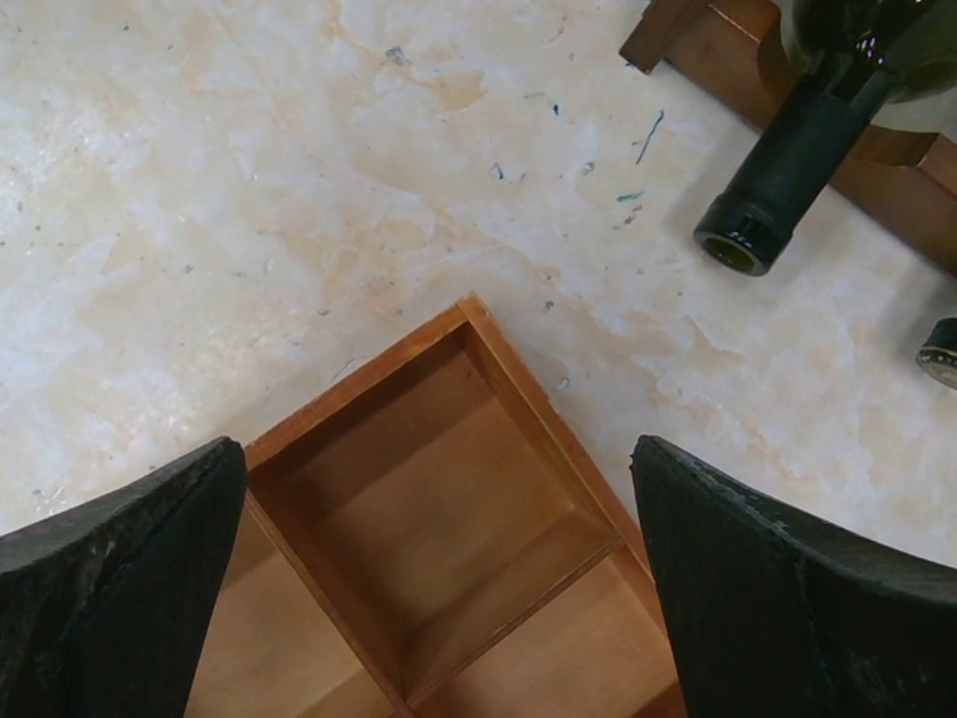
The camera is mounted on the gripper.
How far are the tips of the gripper jaws from the bottle at (x=881, y=51), in cm? Round it. Don't use digits.
Answer: Twenty centimetres.
